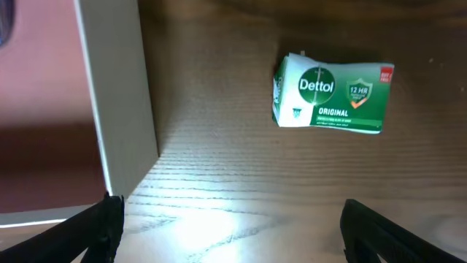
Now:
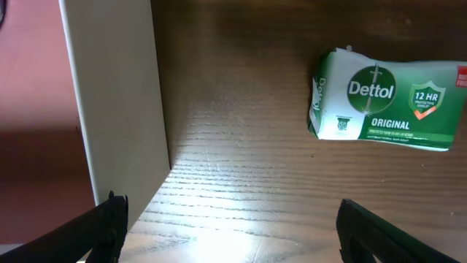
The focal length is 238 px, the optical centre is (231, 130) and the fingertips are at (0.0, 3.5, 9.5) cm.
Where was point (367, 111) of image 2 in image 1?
[314, 102]
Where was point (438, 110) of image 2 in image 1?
[369, 101]
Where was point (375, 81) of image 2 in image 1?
[319, 79]
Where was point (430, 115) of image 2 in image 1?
[362, 104]
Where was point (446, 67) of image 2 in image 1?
[372, 67]
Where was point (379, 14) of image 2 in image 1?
[323, 26]
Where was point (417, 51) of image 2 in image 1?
[355, 55]
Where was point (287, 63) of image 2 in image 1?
[253, 65]
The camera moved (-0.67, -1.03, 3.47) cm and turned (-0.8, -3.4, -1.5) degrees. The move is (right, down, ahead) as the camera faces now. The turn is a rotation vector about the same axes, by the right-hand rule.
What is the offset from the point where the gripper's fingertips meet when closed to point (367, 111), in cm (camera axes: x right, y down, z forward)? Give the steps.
Same point in image 1: (314, 102)
Lens distortion: small
Without the rotation = (314, 102) rotated by (0.8, 3.4, 1.5) degrees = (331, 100)
Parallax in x = 331 - 367 = -36 px
Pixels from centre = 331 - 231 = 100 px
Depth = (focal length · move right - pixels from centre · move ahead) / parallax = (238 · (-0.67) - 100 · 3.47) / (-36) = (-159.46 - 347) / (-36) = -506.46 / (-36) = 14.1 cm
Right of the camera = (x - centre x) · depth / focal length = (367 - 231) · 14.1 / 238 = 8.1 cm
Down from the camera = (y - centre y) · depth / focal length = (111 - 130) · 14.1 / 238 = -1.1 cm
Offset = (right, down, depth) - fingertips = (8.1, -1.1, 14.1) - (0.0, 3.5, 9.5) = (8.1, -4.6, 4.6) cm
Between the fingers? no
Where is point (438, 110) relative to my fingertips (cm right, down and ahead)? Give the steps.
Same point in image 1: (369, 101)
Lens distortion: small
Without the rotation = (369, 101) rotated by (0.8, 3.4, 1.5) degrees = (390, 100)
Parallax in x = 390 - 438 = -48 px
Pixels from centre = 390 - 231 = 159 px
Depth = (focal length · move right - pixels from centre · move ahead) / parallax = (238 · (-0.67) - 159 · 3.47) / (-48) = (-159.46 - 551.73) / (-48) = -711.19 / (-48) = 14.8 cm
Right of the camera ≈ 13.1 cm
Down from the camera ≈ -1.2 cm
Offset = (right, down, depth) - fingertips = (13.1, -1.2, 14.8) - (0.0, 3.5, 9.5) = (13.1, -4.7, 5.3) cm
Between the fingers? no
